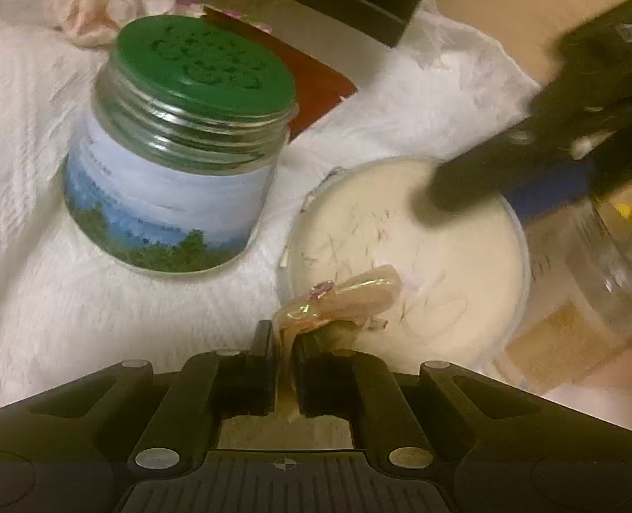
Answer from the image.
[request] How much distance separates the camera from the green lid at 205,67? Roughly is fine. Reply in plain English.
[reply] The depth is 5 inches.
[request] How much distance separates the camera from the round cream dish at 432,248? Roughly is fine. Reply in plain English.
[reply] The depth is 6 inches.
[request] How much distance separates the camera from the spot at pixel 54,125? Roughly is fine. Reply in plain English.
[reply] The depth is 6 inches.
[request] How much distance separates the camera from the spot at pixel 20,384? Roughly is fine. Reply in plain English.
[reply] The depth is 4 inches.
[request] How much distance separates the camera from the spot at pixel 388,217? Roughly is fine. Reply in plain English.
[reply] The depth is 6 inches.
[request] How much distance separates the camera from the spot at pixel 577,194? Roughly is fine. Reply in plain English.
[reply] The depth is 6 inches.
